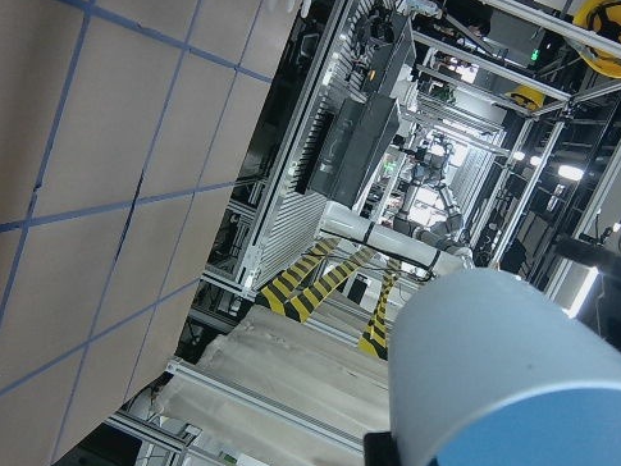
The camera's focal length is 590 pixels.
Checking: how far is the surface at (x=88, y=417) from my camera right now? No need to be exact. Approx. 1.09 m
Need depth of the surface at (x=9, y=91) from the camera. No need to be exact. Approx. 0.57 m
How far is the surface at (x=88, y=417) to the surface at (x=548, y=396)? No need to be exact. Approx. 1.09 m
camera to the surface at (x=220, y=407) distance pls
No need to be exact. Approx. 2.26 m
Now determine: the surface at (x=548, y=396) or the surface at (x=450, y=397), which is farther from the camera? The surface at (x=548, y=396)
What's the range from the camera to the surface at (x=247, y=30)? No need to be exact. Approx. 1.06 m
